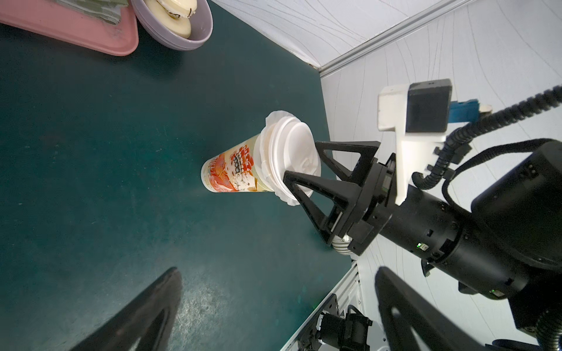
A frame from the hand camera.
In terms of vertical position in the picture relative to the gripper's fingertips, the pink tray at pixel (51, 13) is further up.
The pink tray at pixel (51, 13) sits 37 centimetres from the gripper's fingertips.
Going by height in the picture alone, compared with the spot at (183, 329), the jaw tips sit higher.
